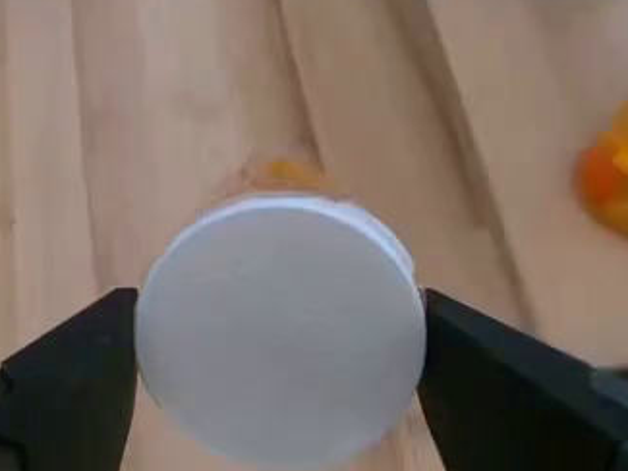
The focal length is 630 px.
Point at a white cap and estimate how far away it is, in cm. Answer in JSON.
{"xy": [279, 309], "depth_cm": 9.4}
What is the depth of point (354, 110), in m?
0.38
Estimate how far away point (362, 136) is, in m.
0.37
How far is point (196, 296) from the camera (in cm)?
9.4
